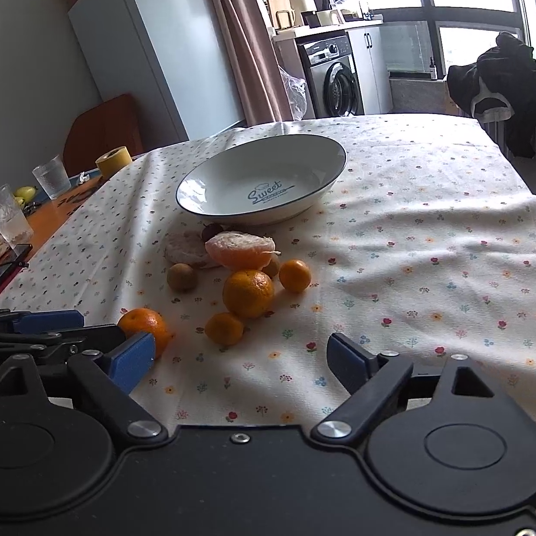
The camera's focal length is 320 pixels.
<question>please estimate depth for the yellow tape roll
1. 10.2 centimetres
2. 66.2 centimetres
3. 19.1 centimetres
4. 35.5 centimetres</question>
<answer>2</answer>
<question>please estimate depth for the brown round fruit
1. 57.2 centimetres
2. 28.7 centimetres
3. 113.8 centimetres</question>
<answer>2</answer>
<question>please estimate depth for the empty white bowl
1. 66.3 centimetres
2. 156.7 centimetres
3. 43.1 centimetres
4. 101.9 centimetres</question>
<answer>3</answer>
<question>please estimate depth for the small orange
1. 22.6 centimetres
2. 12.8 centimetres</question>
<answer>1</answer>
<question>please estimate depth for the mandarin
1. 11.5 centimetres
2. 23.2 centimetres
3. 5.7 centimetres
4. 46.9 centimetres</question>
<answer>2</answer>
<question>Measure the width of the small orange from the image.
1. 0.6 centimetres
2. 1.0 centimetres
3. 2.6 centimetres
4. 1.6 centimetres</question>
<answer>3</answer>
